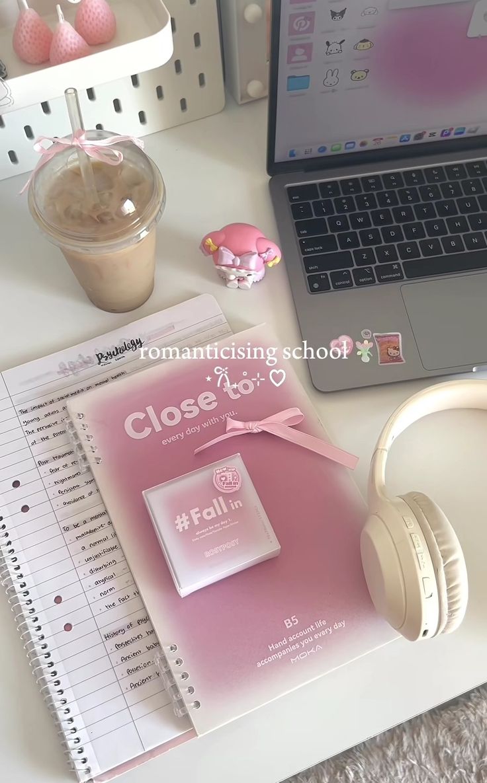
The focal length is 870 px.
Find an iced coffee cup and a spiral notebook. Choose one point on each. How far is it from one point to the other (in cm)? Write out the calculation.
Iced coffee cup: pixel (102, 220), depth ≈ 65.2 cm
Spiral notebook: pixel (296, 503), depth ≈ 66.4 cm
Offset in the image plane ≈ 25.9 cm
Depth offset = 66.4 - 65.2 = 1.2 cm
Straight-line distance = √(offset in the image plane² + depth offset²) = √(25.9² + 1.2²) = 25.9 cm
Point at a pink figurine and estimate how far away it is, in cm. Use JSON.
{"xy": [241, 254], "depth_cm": 72.4}
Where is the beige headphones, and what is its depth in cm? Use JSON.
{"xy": [415, 533], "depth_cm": 58.2}
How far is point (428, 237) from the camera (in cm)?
75.8
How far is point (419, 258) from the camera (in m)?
0.749
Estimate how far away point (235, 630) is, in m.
0.625
